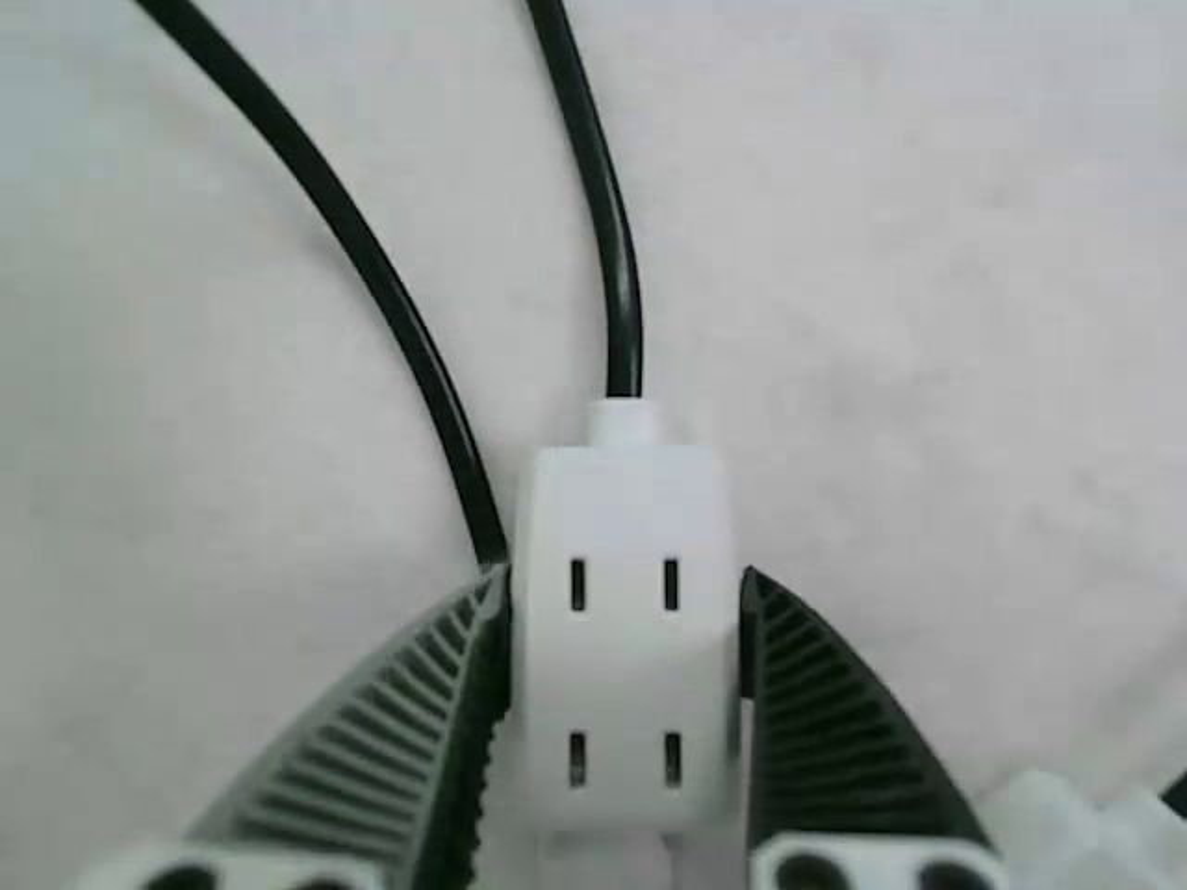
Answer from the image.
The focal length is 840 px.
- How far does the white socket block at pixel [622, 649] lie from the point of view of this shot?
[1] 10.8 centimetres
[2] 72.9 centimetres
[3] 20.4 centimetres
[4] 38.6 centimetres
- 1
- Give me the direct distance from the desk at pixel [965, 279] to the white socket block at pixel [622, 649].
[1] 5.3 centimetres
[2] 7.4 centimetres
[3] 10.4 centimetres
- 2
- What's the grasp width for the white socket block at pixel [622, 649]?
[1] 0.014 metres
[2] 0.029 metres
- 2
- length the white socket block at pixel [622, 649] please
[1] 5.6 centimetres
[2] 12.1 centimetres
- 1
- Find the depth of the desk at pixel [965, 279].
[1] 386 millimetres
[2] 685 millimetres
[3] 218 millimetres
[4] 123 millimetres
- 4
